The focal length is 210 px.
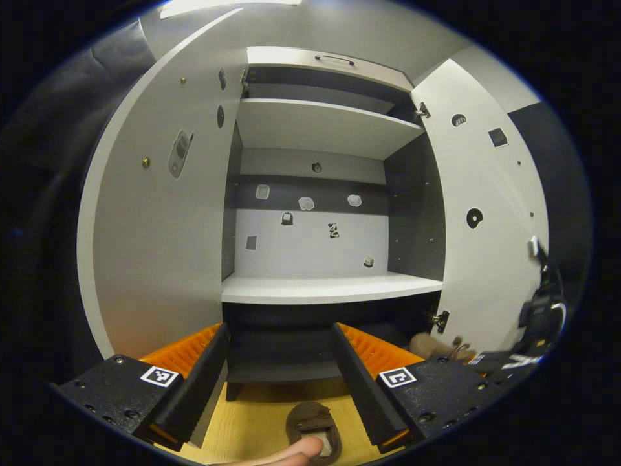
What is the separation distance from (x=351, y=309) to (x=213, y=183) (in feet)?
1.826

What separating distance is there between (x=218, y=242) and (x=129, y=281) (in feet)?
0.689

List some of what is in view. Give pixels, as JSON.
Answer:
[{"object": "floor", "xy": [247, 424]}]

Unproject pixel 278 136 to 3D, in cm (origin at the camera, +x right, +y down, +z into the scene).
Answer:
(-8.2, -31.2, 52.2)

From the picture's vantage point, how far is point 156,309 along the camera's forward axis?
0.105 m

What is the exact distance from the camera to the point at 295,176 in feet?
1.921

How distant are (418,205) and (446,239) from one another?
14.9cm

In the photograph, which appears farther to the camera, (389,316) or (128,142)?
(389,316)

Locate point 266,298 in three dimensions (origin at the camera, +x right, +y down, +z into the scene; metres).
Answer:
(-0.068, 0.117, 0.305)

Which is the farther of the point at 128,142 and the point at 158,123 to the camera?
the point at 158,123

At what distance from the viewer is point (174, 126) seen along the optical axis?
113 mm

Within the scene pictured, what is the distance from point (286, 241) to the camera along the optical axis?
57.6 centimetres

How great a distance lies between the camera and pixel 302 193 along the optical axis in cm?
58.6

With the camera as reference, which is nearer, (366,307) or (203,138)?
(203,138)

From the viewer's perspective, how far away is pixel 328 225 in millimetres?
601

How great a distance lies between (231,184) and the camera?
45.1cm

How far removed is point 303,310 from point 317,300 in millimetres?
281

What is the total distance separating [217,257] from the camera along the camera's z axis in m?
0.272
